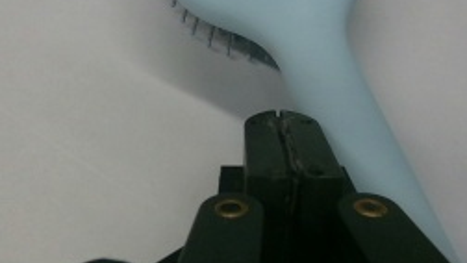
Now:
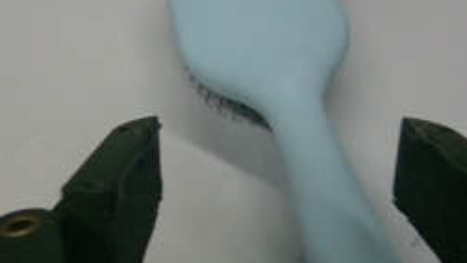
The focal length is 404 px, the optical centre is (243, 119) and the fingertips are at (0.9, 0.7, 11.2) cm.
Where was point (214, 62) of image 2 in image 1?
out of view
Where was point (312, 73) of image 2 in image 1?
out of view
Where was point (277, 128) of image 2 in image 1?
[285, 66]
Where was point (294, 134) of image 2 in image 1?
[308, 73]
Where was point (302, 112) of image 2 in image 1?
[319, 46]
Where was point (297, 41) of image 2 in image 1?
out of view
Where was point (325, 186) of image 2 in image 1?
[346, 136]
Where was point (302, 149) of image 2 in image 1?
[321, 95]
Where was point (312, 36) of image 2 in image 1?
out of view
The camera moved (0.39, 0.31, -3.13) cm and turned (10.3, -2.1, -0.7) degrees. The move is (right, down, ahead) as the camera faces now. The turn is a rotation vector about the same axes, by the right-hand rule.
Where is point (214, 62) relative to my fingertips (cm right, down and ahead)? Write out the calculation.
Same point in image 1: out of view, so can't triangulate
Depth by eye ≈ 15.2 cm
Right of the camera = (x − centre x) × depth / focal length = (214 − 243) × 15.2 / 404 = -1.1 cm
Down from the camera = (y − centre y) × depth / focal length = (62 − 119) × 15.2 / 404 = -2.1 cm
From the fingertips = (right, down, depth) − fingertips = (-1.1, -2.1, 15.2) − (0.9, 0.7, 11.2) = (-2.0, -2.8, 4.0) cm
Between the fingers? no
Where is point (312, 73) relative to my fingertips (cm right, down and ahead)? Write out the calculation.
Same point in image 1: out of view, so can't triangulate
Depth by eye ≈ 14.9 cm
Right of the camera = (x − centre x) × depth / focal length = (312 − 243) × 14.9 / 404 = 2.5 cm
Down from the camera = (y − centre y) × depth / focal length = (73 − 119) × 14.9 / 404 = -1.7 cm
From the fingertips = (right, down, depth) − fingertips = (2.5, -1.7, 14.9) − (0.9, 0.7, 11.2) = (1.6, -2.4, 3.7) cm
Between the fingers? no
